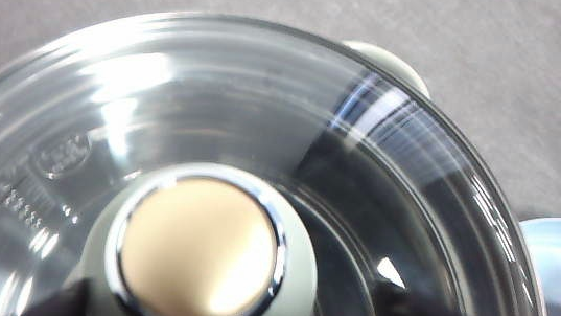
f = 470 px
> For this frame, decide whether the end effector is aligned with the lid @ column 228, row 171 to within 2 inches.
yes
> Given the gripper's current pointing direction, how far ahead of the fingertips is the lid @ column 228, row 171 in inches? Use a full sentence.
Along the gripper's pointing direction, the lid @ column 228, row 171 lies ahead of the fingertips by 0.5 inches.
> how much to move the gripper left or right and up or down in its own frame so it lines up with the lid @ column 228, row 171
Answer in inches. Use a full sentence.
The in-plane displacement from the gripper axis to the lid @ column 228, row 171 amounts to 0.1 inches left and 1.2 inches up.
